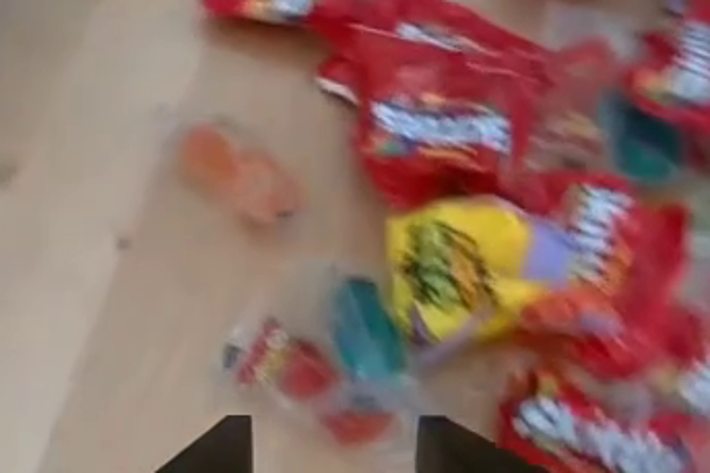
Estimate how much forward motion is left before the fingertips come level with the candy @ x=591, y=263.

~12.4 centimeters.

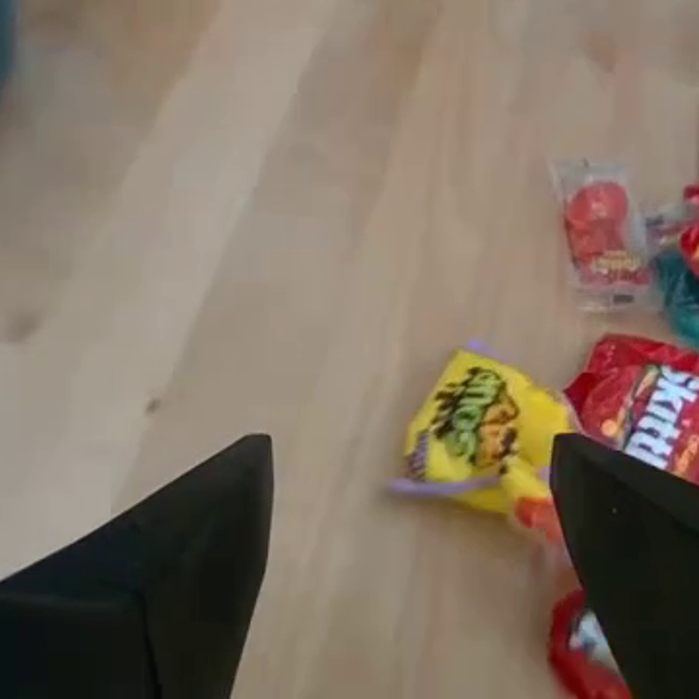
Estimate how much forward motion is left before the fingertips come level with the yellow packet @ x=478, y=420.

~8.2 centimeters.

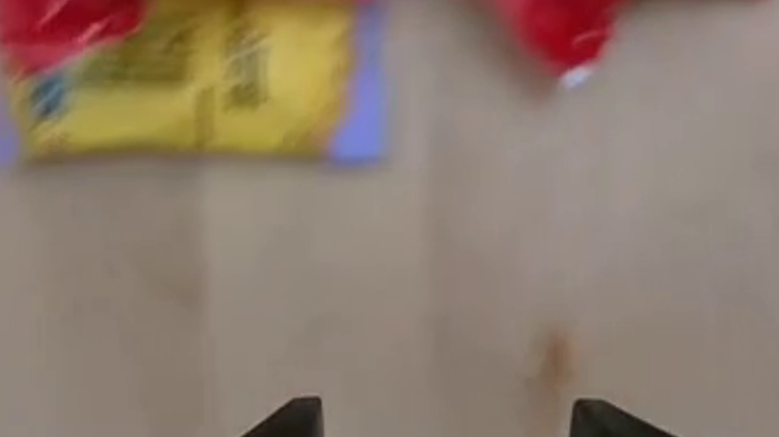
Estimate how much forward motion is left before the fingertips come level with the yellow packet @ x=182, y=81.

~4.7 centimeters.

